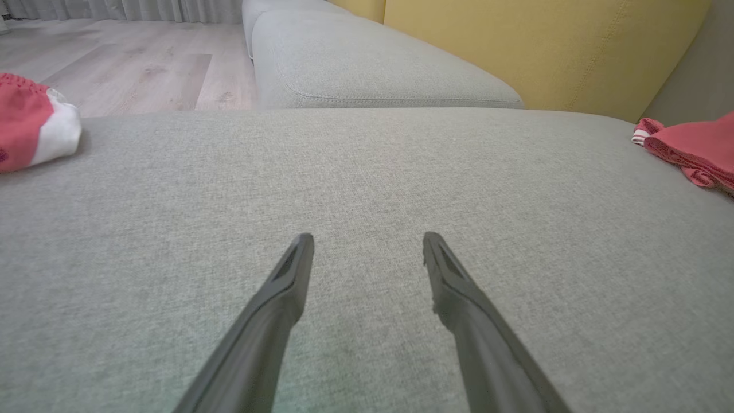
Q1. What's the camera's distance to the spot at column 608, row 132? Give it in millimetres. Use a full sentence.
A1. The camera sees the spot at column 608, row 132 at a depth of 360 mm.

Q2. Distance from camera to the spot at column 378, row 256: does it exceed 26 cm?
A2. no

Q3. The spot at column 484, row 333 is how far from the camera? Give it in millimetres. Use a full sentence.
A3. The depth of the spot at column 484, row 333 is 66 mm.

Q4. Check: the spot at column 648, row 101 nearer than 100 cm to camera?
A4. yes

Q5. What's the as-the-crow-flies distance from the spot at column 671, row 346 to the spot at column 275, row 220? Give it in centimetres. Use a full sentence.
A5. The Euclidean distance from the spot at column 671, row 346 to the spot at column 275, row 220 measures 20.5 cm.

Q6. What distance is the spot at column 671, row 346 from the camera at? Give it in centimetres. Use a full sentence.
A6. The depth of the spot at column 671, row 346 is 12.5 cm.

